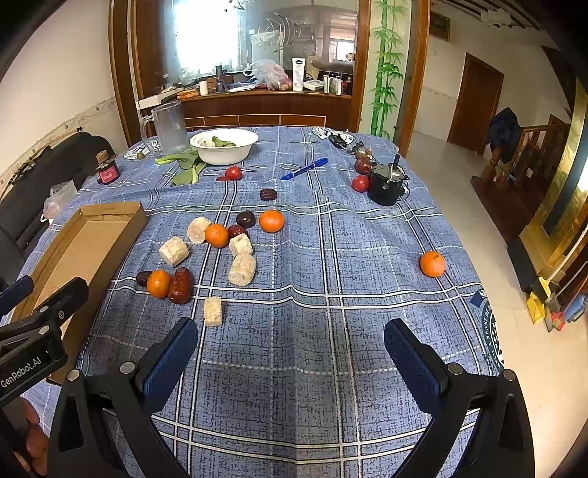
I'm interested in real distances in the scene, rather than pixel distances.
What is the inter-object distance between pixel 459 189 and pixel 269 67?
7.716 feet

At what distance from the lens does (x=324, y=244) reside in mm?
298

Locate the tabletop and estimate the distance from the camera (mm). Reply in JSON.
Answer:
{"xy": [330, 257], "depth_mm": 282}

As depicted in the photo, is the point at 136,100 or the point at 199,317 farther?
the point at 136,100

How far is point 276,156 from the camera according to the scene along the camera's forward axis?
46.5 cm

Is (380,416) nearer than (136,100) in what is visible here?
Yes

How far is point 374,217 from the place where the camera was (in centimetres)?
33.7

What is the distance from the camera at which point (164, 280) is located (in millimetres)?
223

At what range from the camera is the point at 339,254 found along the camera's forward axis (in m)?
0.286

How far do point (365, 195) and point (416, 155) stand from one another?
2837 mm

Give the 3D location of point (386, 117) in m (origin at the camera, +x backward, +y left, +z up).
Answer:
(-0.911, -0.479, 0.682)

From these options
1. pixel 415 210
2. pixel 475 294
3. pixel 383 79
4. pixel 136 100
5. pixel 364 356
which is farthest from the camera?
pixel 136 100

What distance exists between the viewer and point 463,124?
2806 millimetres

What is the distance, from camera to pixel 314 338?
8.30 inches

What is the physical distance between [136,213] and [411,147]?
3387 mm

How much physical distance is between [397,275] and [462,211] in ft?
6.999

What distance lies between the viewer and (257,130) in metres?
0.593

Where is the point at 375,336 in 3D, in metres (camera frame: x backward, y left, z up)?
(-0.209, -0.087, -0.085)
